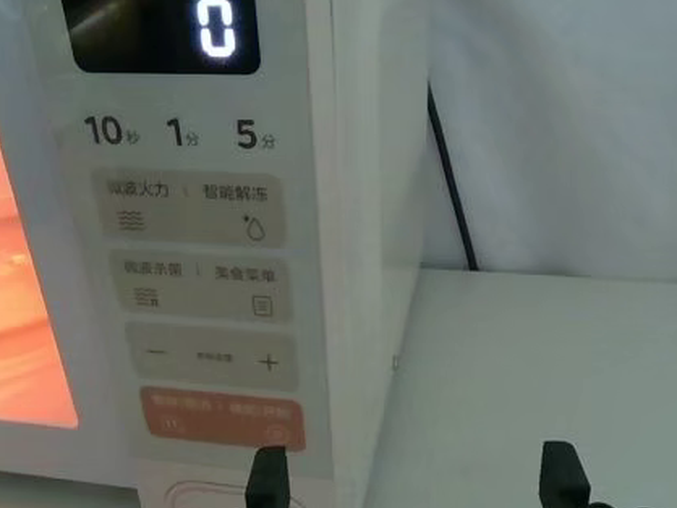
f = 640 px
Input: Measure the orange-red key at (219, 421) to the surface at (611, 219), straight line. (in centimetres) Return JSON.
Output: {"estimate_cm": 33.7}
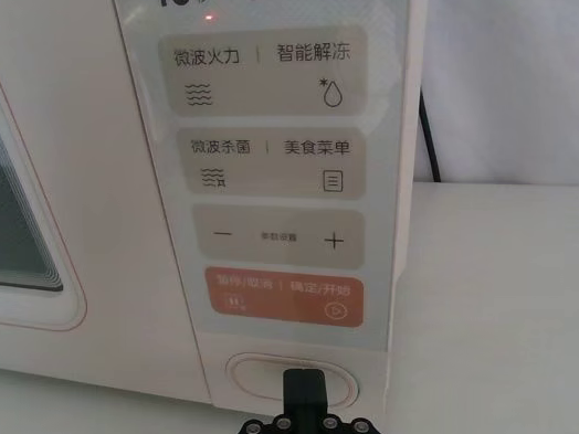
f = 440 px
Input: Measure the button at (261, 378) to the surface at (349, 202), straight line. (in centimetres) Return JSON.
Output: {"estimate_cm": 9.3}
